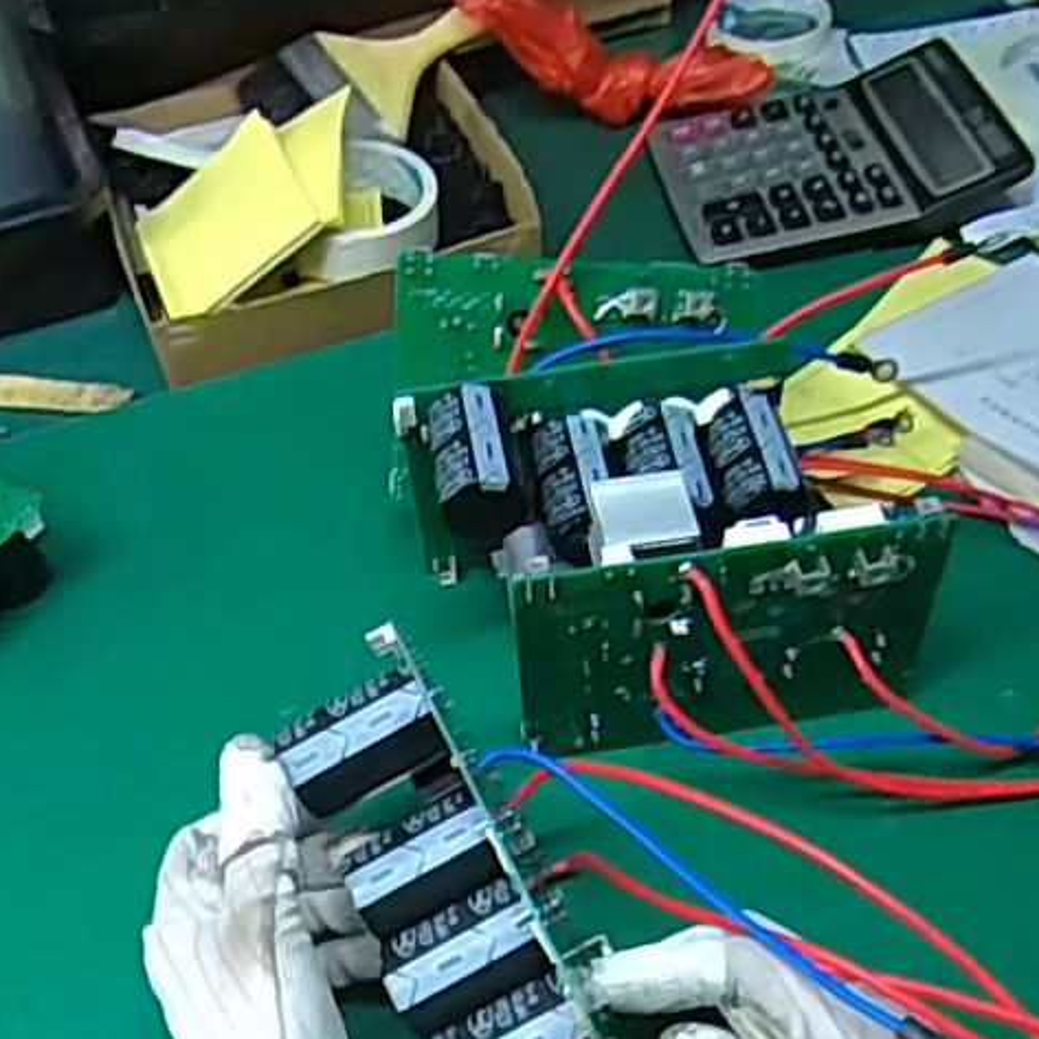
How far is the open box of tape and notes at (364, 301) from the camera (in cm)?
69.6
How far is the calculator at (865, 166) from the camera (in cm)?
71.7
